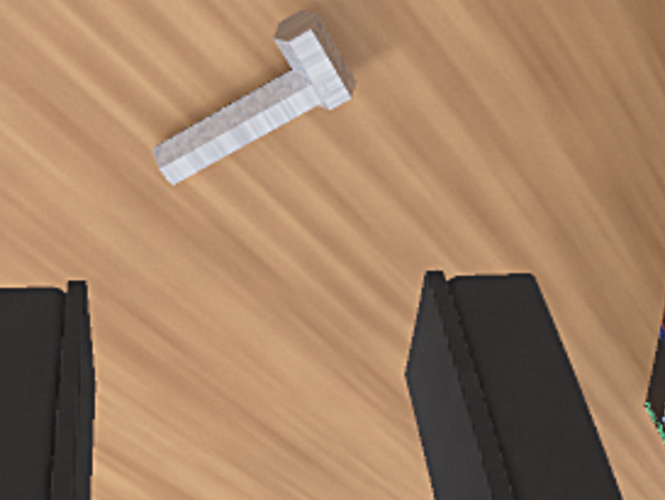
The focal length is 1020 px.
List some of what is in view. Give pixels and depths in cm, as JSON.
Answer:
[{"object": "hex key", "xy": [266, 103], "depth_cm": 20.0}]

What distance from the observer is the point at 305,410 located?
27.4 cm

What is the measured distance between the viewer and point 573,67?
22.2cm

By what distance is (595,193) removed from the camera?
24.8 cm

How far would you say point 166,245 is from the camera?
227 millimetres
